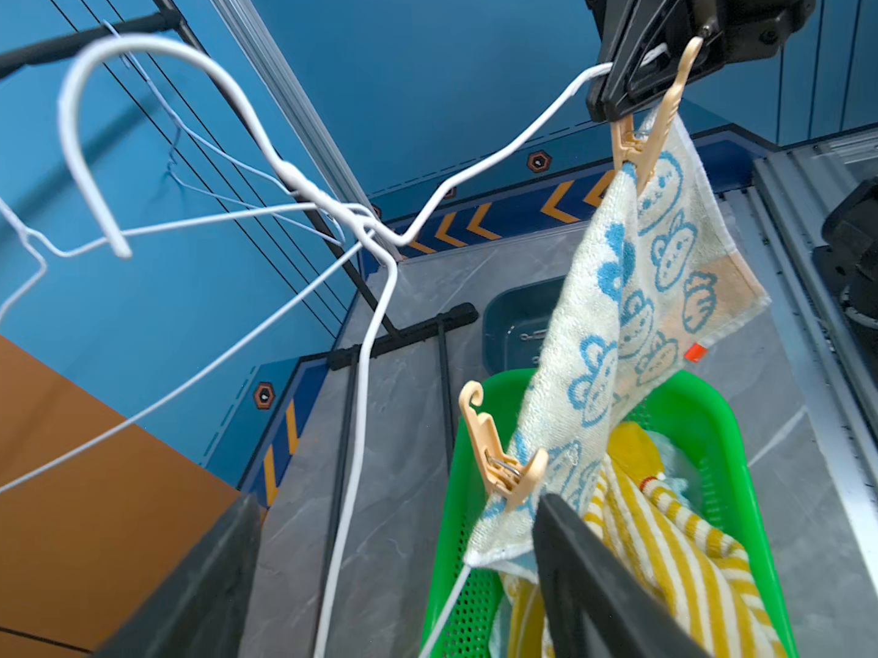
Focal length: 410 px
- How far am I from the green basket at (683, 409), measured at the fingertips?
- roughly 44.3 cm
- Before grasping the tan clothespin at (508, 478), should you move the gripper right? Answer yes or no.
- yes
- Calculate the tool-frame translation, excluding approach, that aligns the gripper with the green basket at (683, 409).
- right 29.1 cm, down 21.0 cm
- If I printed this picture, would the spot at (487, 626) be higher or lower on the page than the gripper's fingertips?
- lower
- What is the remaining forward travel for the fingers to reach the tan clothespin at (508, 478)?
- roughly 6.7 cm
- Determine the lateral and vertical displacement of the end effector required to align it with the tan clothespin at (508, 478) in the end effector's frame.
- right 4.9 cm, down 7.0 cm
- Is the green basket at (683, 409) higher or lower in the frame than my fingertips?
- higher
